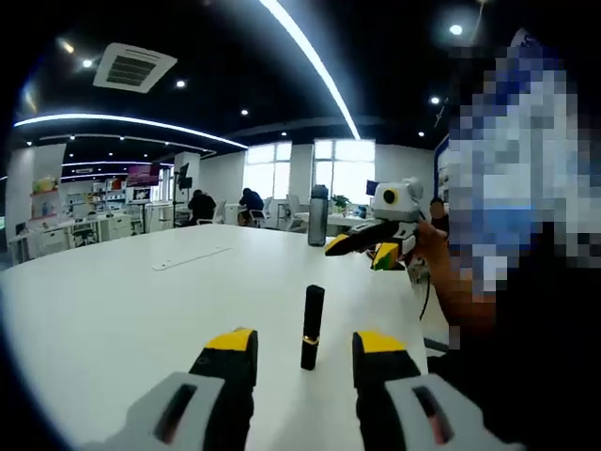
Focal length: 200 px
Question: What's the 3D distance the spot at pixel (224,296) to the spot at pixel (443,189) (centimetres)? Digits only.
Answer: 387.3

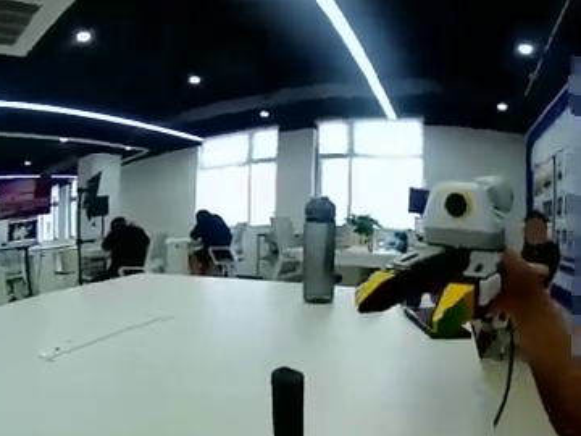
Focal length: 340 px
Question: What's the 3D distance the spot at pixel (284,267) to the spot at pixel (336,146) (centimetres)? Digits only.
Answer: 283.8

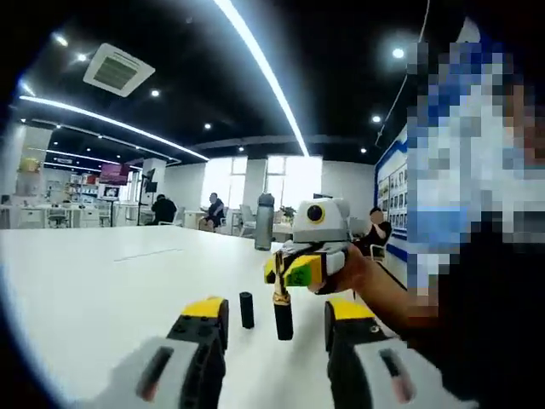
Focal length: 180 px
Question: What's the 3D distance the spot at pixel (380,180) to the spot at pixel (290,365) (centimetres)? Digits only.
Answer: 428.0

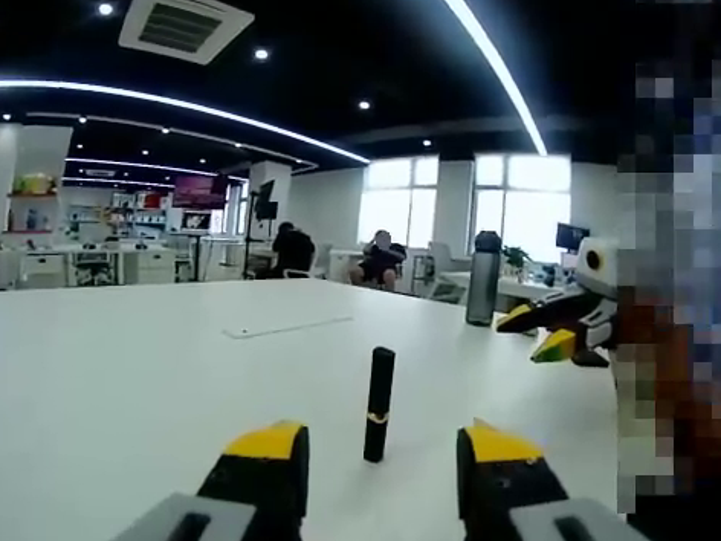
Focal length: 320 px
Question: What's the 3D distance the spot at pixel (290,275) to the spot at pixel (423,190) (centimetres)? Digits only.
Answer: 306.2

